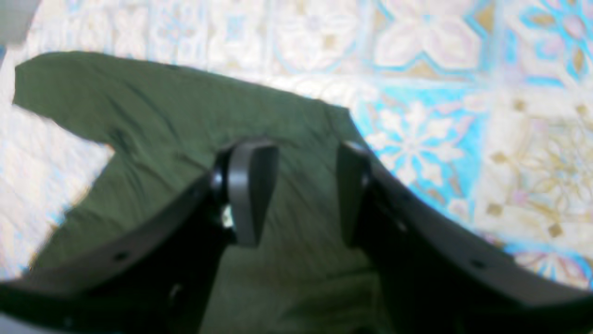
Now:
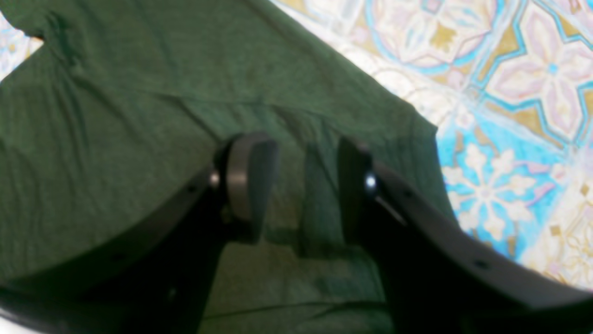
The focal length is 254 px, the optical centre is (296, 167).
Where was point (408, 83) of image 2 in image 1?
[317, 84]
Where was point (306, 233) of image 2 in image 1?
[284, 226]
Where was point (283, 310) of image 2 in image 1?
[286, 295]
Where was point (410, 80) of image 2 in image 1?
[318, 81]
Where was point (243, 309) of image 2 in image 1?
[259, 301]
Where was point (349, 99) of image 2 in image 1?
[281, 113]
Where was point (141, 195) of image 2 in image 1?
hidden
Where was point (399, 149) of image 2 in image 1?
[327, 136]
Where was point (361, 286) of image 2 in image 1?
[338, 261]
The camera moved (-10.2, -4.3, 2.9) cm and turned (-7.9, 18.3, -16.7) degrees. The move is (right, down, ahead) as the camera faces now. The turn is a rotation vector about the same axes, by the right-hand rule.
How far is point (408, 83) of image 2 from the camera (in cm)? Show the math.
In image 1: (317, 84)
Lens distortion: small
Without the rotation = (317, 84) rotated by (7.9, -18.3, 16.7) degrees = (265, 41)
Shift in x = 265 - 408 = -143 px
Pixels from centre = 265 - 296 = -31 px
Depth = (focal length * move right - pixels from centre * move ahead) / shift = (254 * (-10.2) - (-31) * 2.9) / (-143) = (-2590.8 - (-89.9)) / (-143) = -2500.9 / (-143) = 17.5 cm
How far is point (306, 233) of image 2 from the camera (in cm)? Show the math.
In image 1: (284, 226)
Lens distortion: small
Without the rotation = (284, 226) rotated by (7.9, -18.3, 16.7) degrees = (188, 175)
Shift in x = 188 - 306 = -118 px
Pixels from centre = 188 - 296 = -108 px
Depth = (focal length * move right - pixels from centre * move ahead) / shift = (254 * (-10.2) - (-108) * 2.9) / (-118) = (-2590.8 - (-313.2)) / (-118) = -2277.6 / (-118) = 19.3 cm
